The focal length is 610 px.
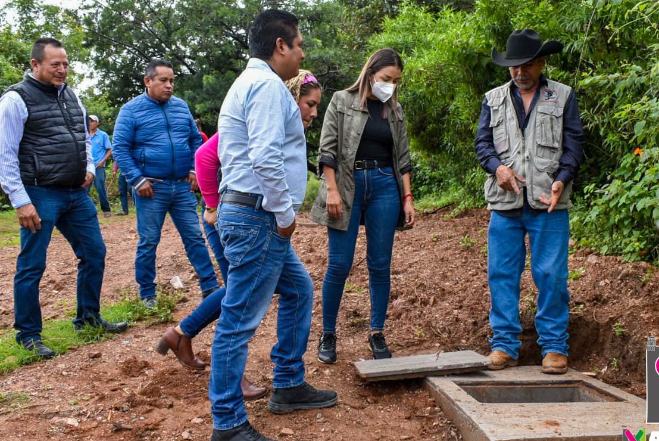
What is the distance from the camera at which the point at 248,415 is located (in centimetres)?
335

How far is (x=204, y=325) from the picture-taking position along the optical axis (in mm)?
3753

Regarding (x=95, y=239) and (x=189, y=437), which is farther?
(x=95, y=239)

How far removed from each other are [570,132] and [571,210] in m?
2.66

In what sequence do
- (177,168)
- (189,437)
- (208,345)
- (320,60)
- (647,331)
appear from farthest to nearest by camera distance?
(320,60), (177,168), (208,345), (647,331), (189,437)

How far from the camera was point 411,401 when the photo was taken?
3533mm

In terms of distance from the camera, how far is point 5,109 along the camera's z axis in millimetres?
4151

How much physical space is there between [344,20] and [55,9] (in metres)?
7.64

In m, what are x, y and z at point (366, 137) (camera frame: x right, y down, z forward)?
(0.24, -0.54, 3.93)

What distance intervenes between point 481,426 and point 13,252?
775 centimetres

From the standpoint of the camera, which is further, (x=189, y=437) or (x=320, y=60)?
(x=320, y=60)

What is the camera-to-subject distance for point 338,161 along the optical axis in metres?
3.88

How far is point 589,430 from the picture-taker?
2761 millimetres

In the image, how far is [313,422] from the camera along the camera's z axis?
3240 millimetres

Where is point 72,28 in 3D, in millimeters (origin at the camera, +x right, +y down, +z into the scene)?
(-7003, -5222, 16655)

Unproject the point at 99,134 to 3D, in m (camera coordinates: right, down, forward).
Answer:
(-4.36, -1.64, 11.70)

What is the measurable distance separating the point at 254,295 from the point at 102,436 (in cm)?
109

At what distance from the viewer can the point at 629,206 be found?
4515mm

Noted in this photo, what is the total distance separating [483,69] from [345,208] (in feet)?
12.5

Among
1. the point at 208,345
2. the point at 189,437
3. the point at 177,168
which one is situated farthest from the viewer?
the point at 177,168

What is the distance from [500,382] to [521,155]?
1.36 meters

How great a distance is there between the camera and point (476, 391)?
3.56m

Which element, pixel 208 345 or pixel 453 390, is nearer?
pixel 453 390
